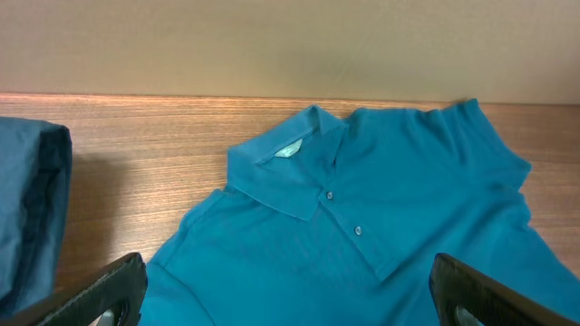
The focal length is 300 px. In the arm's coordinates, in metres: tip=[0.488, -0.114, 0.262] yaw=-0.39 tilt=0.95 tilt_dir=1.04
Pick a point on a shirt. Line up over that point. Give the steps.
Shirt: pixel (304, 248)
Where the gripper would land: (240, 301)
Error right in the image ≈ 0.075 m
Error up in the image ≈ 0.062 m
Image right, in the arm's axes = (cos(yaw), sin(yaw)) = (cos(-0.39), sin(-0.39)) = (0.925, -0.380)
Image up, in the arm's axes = (-sin(yaw), cos(yaw)) = (0.380, 0.925)
Move = error right × image right + error up × image up = 0.075 × (0.925, -0.380) + 0.062 × (0.380, 0.925) = (0.093, 0.029) m
Target = tip + move = (0.488, -0.114) + (0.093, 0.029) = (0.581, -0.085) m
Distance to move = √(0.093² + 0.029²) = 0.097 m
Lined up before the move (within 0.02 m)? 0.097 ≥ 0.02, so no
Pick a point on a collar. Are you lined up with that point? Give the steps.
Collar: pixel (288, 194)
Where the gripper would land: (240, 301)
Error right in the image ≈ 0.052 m
Error up in the image ≈ 0.133 m
Image right, in the arm's axes = (cos(yaw), sin(yaw)) = (cos(-0.39), sin(-0.39)) = (0.925, -0.380)
Image up, in the arm's axes = (-sin(yaw), cos(yaw)) = (0.380, 0.925)
Move = error right × image right + error up × image up = 0.052 × (0.925, -0.380) + 0.133 × (0.380, 0.925) = (0.099, 0.103) m
Target = tip + move = (0.488, -0.114) + (0.099, 0.103) = (0.587, -0.011) m
Distance to move = √(0.099² + 0.103²) = 0.143 m
Lined up (within 0.02 m)? 0.143 ≥ 0.02, so no
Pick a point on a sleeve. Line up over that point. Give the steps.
Sleeve: pixel (172, 307)
Where the gripper would land: (240, 301)
Error right in the image ≈ -0.073 m
Error up in the image ≈ -0.007 m
Image right, in the arm's axes = (cos(yaw), sin(yaw)) = (cos(-0.39), sin(-0.39)) = (0.925, -0.380)
Image up, in the arm's axes = (-sin(yaw), cos(yaw)) = (0.380, 0.925)
Move = error right × image right + error up × image up = -0.073 × (0.925, -0.380) + (-0.007) × (0.380, 0.925) = (-0.070, 0.021) m
Target = tip + move = (0.488, -0.114) + (-0.070, 0.021) = (0.418, -0.093) m
Distance to move = √((-0.070)² + 0.021²) = 0.073 m
Lined up before the move (within 0.02 m)? 0.073 ≥ 0.02, so no
